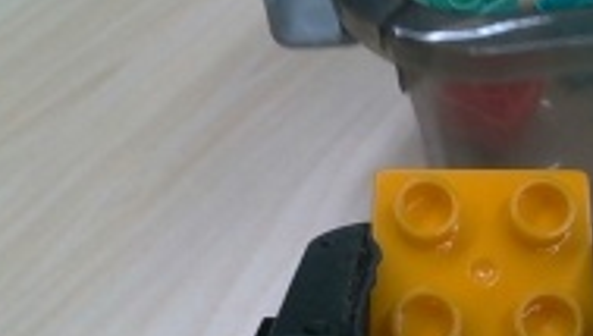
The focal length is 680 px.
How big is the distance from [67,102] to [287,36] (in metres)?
0.189

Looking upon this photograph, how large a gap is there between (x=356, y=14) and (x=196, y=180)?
16.4cm

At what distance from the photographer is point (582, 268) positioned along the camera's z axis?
90 millimetres

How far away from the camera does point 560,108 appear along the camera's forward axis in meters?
0.155

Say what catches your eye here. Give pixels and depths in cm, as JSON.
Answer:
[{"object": "orange four-stud brick", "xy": [484, 284], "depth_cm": 9.0}]

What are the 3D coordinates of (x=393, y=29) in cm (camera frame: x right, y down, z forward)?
(2.0, -2.7, 13.8)

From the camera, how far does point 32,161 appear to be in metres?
0.321

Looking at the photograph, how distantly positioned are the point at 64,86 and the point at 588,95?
25.9cm

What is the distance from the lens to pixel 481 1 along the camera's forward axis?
0.909 ft

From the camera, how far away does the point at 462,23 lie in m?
0.134

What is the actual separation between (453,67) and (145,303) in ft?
0.572

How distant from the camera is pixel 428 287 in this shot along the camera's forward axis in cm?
8.7

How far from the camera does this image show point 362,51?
314 millimetres

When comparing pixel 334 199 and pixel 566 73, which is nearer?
pixel 566 73

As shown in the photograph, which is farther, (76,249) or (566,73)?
(76,249)

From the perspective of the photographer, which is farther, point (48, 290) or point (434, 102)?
point (48, 290)

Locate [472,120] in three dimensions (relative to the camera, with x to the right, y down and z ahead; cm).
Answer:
(4.3, -1.2, 16.5)

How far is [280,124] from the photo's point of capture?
301 mm
